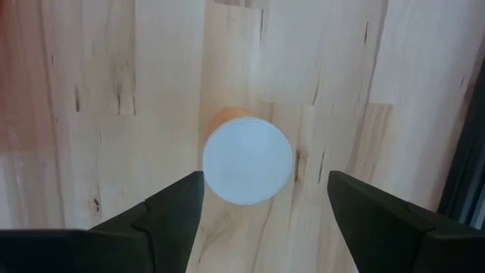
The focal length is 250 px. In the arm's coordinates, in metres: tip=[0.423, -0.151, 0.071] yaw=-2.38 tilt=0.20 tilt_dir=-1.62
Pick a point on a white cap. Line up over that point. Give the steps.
White cap: pixel (246, 158)
Going straight down, the gripper lands at: (260, 169)
Gap right in the picture ≈ -0.007 m
Gap up in the picture ≈ 0.006 m
Picture right, in the arm's axes = (cos(yaw), sin(yaw)) = (cos(-2.38), sin(-2.38)) = (-0.724, -0.690)
Picture up, in the arm's axes = (-sin(yaw), cos(yaw)) = (0.690, -0.724)
Move = gap right * picture right + gap up * picture up = -0.007 * (-0.724, -0.690) + 0.006 * (0.690, -0.724) = (0.009, 0.000) m
Target = tip + move = (0.423, -0.151) + (0.009, 0.000) = (0.432, -0.151) m
Length of the move = sqrt(0.009^2 + 0.000^2) = 0.009 m
Already lined up (within 0.02 m)? 0.009 < 0.02, so yes
